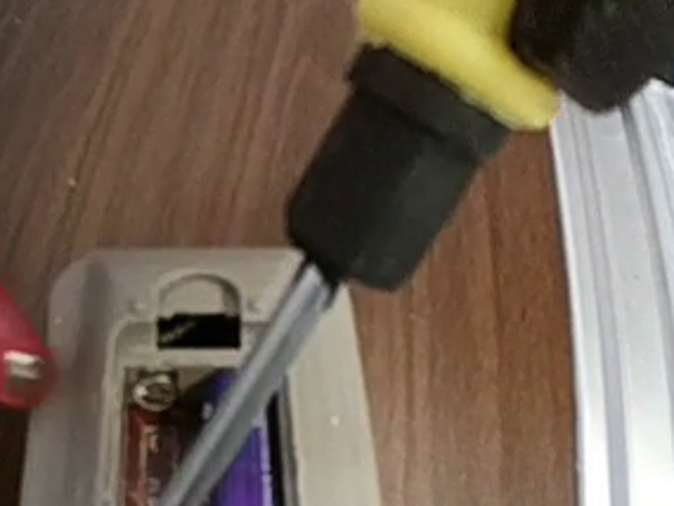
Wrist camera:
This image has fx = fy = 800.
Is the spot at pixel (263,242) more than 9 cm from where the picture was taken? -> Yes
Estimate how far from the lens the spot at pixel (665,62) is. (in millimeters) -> 58 mm
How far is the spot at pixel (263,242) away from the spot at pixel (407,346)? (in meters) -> 0.05 m
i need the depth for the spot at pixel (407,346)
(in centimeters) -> 20 cm
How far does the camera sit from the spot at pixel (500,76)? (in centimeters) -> 6 cm
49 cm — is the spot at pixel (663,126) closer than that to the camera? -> Yes
